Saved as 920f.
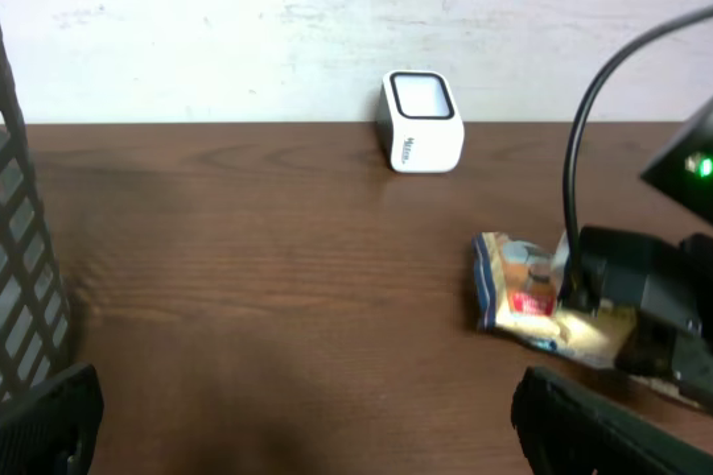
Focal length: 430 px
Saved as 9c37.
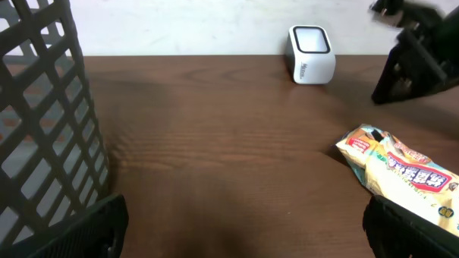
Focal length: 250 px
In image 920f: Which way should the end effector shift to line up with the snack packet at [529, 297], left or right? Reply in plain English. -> Relative to my fingers, the snack packet at [529, 297] is on my right.
